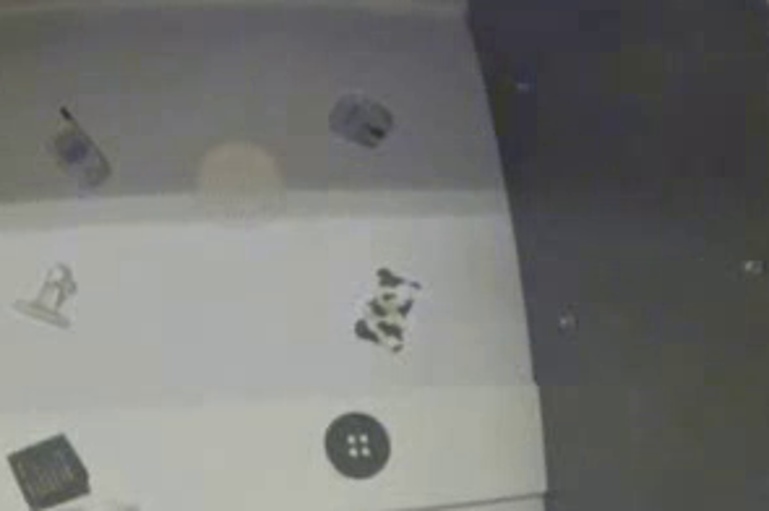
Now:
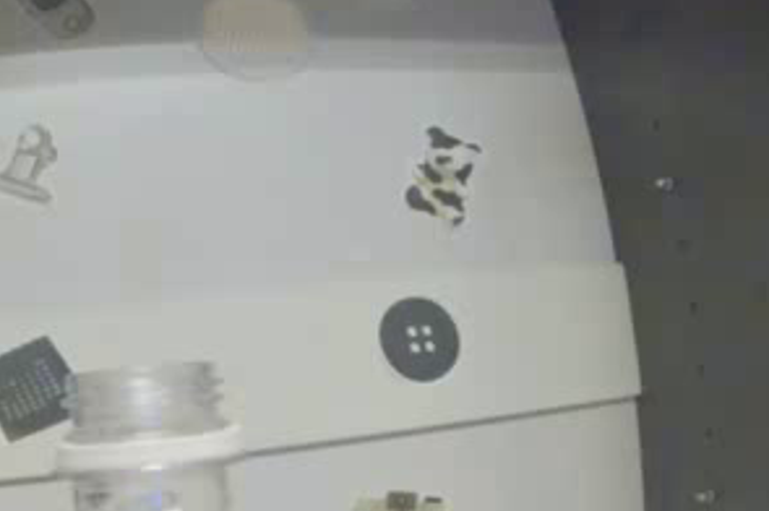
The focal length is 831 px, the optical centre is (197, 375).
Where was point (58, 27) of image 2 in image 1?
[81, 177]
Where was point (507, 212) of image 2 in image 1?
[440, 341]
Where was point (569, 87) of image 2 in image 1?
[505, 229]
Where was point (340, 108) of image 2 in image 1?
[305, 251]
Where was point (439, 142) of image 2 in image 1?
[386, 281]
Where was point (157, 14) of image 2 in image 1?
[161, 167]
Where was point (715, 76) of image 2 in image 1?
[610, 234]
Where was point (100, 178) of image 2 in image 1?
[110, 308]
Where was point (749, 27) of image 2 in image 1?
[637, 196]
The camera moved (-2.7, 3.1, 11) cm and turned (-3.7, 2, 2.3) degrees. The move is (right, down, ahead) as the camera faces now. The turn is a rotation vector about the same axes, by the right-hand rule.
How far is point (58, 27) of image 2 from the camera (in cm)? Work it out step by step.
Same point in image 1: (81, 177)
Lens distortion: too large to triangulate
Depth by eye ≈ 39.4 cm
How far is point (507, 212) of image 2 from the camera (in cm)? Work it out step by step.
Same point in image 1: (440, 341)
Lens distortion: too large to triangulate
Depth by eye ≈ 40.9 cm
